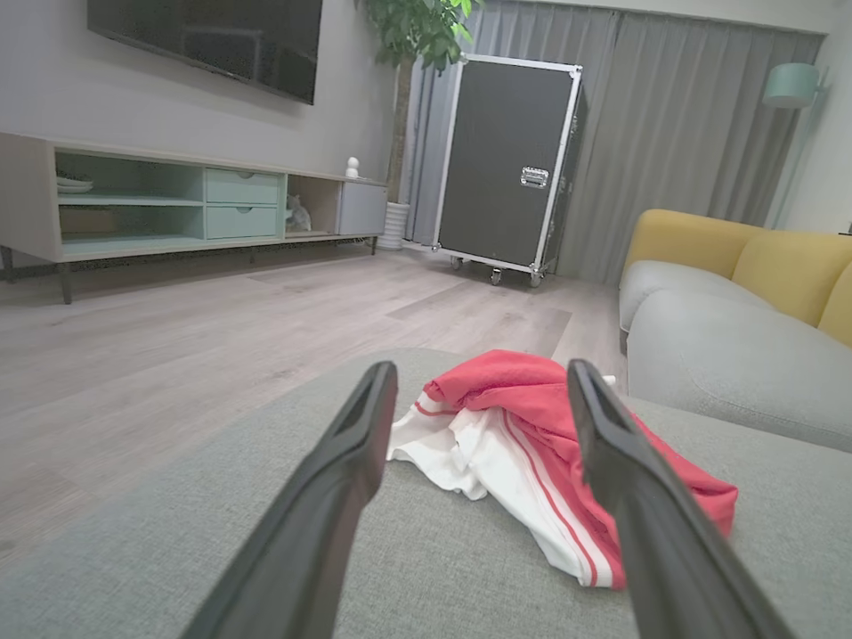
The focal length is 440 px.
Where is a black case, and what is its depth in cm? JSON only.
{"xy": [511, 168], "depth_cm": 259.6}
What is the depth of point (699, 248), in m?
2.633
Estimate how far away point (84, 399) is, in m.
0.912
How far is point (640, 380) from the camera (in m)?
1.084
